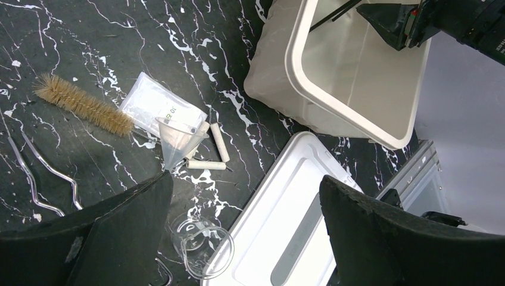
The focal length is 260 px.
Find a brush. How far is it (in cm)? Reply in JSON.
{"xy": [56, 90], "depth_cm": 24.5}
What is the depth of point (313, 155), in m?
0.42
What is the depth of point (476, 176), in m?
0.60
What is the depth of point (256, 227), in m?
0.37
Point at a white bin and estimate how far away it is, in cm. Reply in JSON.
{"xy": [330, 75], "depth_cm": 46.1}
